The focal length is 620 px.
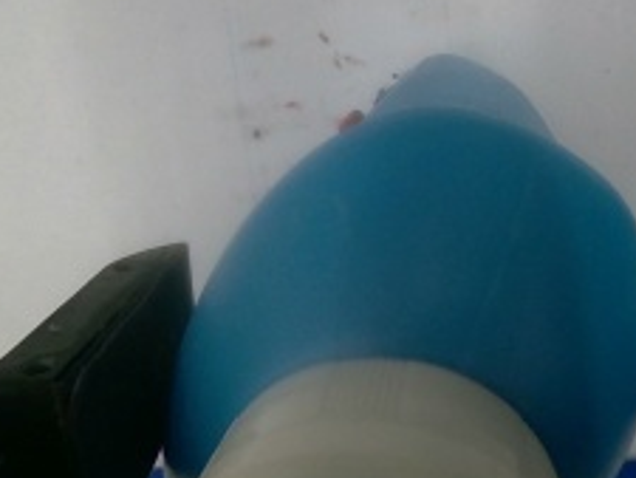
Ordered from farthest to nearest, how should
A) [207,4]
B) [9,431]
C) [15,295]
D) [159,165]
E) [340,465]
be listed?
1. [15,295]
2. [159,165]
3. [207,4]
4. [9,431]
5. [340,465]

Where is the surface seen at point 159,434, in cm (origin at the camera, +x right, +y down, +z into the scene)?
(-2.2, 2.7, 8.9)

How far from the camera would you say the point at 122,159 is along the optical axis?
0.243 m

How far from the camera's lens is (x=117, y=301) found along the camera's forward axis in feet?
0.277

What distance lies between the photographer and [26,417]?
69mm

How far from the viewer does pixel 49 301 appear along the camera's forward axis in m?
0.269

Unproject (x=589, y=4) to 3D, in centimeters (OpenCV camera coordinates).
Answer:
(9.0, -7.8, 19.6)

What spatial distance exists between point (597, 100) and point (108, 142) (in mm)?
180

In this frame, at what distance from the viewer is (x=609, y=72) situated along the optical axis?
0.659 ft

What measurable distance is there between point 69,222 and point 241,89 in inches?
3.58

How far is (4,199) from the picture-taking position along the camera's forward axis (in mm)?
258

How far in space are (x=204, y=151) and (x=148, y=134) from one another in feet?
0.074

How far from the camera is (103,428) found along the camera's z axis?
0.247ft

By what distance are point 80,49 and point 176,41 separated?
3.7 centimetres

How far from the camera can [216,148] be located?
234mm

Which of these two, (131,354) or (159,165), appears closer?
(131,354)

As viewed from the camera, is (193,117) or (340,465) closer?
(340,465)

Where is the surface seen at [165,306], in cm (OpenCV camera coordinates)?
(-2.2, 1.0, 9.2)

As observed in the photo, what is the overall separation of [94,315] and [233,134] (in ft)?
0.516

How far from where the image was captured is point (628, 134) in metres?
0.205

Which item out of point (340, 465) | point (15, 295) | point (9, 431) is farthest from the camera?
point (15, 295)

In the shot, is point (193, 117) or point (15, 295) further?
point (15, 295)

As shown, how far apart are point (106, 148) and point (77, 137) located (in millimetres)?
12
